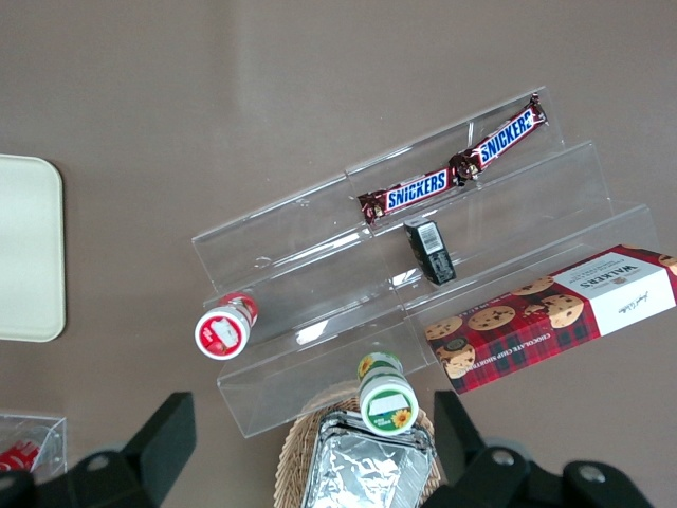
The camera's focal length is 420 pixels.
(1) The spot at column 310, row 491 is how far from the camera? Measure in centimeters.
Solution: 54.9 centimeters.
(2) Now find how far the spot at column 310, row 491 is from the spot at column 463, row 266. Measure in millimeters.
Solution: 365 millimeters.
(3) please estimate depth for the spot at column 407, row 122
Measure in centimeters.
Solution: 56.8 centimeters.
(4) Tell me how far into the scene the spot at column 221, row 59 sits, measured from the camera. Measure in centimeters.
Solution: 55.0 centimeters.
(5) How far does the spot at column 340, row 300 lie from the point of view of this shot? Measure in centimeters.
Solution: 59.9 centimeters.
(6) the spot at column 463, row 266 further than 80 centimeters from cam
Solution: Nope.
